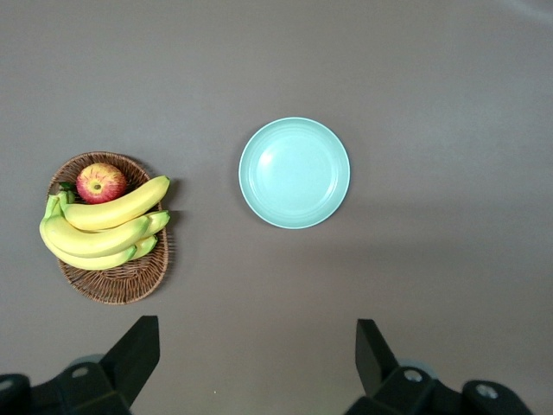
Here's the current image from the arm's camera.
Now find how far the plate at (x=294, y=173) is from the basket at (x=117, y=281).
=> ~15.6 in
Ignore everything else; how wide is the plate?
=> It's about 7.9 in across.
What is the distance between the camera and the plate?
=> It's about 24.4 in away.
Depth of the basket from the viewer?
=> It's 25.1 in away.
